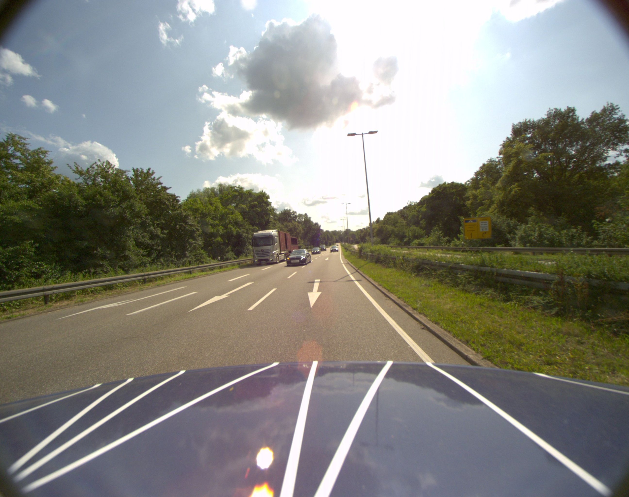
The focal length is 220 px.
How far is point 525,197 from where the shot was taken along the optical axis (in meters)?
23.5

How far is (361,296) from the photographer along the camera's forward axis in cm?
727

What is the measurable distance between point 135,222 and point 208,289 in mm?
9972

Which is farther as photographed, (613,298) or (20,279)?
(20,279)

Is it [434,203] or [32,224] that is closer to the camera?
[32,224]

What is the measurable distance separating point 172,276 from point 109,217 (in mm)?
4625

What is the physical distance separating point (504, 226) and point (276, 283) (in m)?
25.4

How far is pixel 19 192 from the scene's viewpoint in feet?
51.0

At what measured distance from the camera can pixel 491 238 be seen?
22.6 meters

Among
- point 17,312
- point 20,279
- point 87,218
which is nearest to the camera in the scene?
point 17,312

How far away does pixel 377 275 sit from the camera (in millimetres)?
10488

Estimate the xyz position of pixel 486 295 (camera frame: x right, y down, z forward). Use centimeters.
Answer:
(401, 104, 519)

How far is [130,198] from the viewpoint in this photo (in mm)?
13984

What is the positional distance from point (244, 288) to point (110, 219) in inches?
375

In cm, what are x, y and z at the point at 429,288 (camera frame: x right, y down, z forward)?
(354, 117, 685)

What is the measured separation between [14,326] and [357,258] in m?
21.1

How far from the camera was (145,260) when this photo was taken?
15563 millimetres

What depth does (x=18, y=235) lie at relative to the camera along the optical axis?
9691 millimetres

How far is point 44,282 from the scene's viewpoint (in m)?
9.70

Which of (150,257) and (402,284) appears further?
(150,257)

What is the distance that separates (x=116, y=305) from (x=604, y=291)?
1252cm

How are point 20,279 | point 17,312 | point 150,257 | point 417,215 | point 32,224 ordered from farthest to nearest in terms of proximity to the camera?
point 417,215 > point 150,257 > point 32,224 > point 20,279 > point 17,312

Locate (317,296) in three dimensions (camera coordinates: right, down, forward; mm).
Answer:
(67, 1550, 7485)
